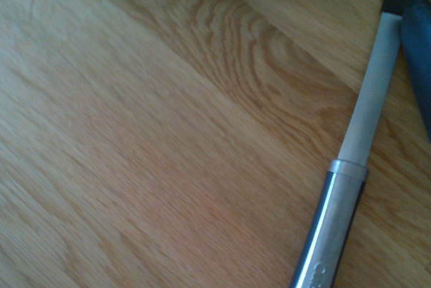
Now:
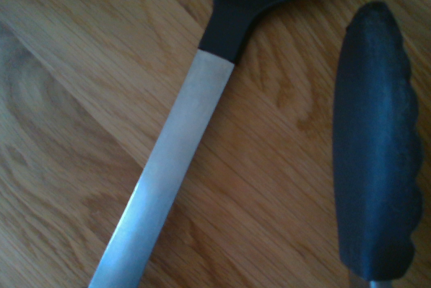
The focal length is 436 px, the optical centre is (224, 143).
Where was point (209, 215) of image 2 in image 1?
[396, 113]
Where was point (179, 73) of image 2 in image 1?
[368, 29]
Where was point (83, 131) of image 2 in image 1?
[313, 70]
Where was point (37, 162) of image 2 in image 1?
[286, 92]
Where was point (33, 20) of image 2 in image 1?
[276, 7]
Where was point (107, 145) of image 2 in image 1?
[328, 77]
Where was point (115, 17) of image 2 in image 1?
[326, 0]
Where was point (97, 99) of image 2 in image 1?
[320, 50]
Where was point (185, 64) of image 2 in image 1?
[372, 23]
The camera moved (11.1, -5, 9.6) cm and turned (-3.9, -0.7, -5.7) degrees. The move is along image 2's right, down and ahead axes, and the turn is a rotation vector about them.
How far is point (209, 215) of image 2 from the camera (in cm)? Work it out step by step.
Match in image 1: (396, 113)
Lens distortion: small
Without the rotation = (396, 113) rotated by (3.9, 0.7, 5.7) degrees = (407, 101)
Parallax in x = 407 - 209 = 198 px
Pixels from centre = 407 - 224 = 183 px
Depth = (focal length · move right - pixels from centre · move ahead) / parallax = (436 · 11.1 - 183 · 9.6) / 198 = (4839.6 - 1756.8) / 198 = 3082.8 / 198 = 15.6 cm
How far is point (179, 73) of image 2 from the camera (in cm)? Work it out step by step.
Match in image 1: (368, 29)
Lens distortion: small
Without the rotation = (368, 29) rotated by (3.9, 0.7, 5.7) degrees = (389, 12)
Parallax in x = 389 - 179 = 210 px
Pixels from centre = 389 - 224 = 165 px
Depth = (focal length · move right - pixels from centre · move ahead) / parallax = (436 · 11.1 - 165 · 9.6) / 210 = (4839.6 - 1584) / 210 = 3255.6 / 210 = 15.5 cm
